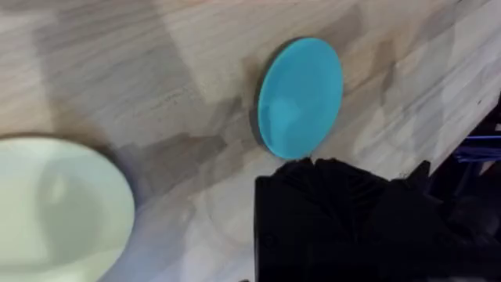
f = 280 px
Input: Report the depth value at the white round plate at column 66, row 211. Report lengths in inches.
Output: Approx. 6.9 in.
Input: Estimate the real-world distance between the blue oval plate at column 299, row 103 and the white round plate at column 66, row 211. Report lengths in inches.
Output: Approx. 8.1 in.
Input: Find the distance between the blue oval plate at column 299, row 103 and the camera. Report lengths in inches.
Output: Approx. 10.9 in.
